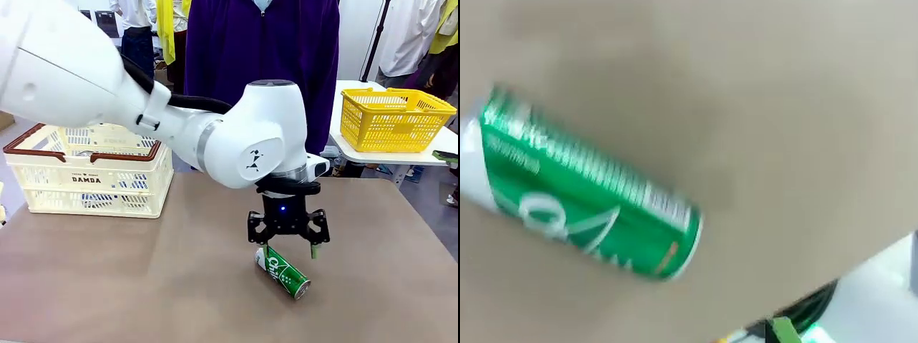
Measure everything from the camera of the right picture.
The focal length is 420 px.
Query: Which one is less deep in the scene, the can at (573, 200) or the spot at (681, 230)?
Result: The can at (573, 200).
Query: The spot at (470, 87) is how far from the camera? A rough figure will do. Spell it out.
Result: Nineteen centimetres.
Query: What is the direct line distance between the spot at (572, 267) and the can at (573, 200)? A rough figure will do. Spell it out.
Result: Eight centimetres.
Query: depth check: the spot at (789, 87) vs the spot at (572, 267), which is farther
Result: The spot at (789, 87).
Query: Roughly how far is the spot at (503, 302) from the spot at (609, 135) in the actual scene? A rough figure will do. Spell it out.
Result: Twelve centimetres.
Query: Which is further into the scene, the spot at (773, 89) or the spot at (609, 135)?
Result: The spot at (773, 89).
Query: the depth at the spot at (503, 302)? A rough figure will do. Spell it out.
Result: Twenty-two centimetres.
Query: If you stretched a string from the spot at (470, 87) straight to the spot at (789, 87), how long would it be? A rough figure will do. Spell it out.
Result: Twenty centimetres.
